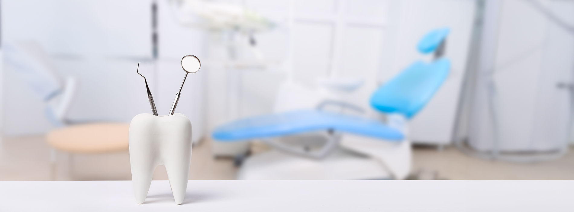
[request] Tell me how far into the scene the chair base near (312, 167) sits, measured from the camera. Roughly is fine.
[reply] approximately 7 feet
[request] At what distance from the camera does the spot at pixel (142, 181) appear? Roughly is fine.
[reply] approximately 3 feet
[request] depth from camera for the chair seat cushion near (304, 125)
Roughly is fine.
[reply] approximately 7 feet
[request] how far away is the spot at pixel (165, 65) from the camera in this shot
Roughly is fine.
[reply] approximately 10 feet
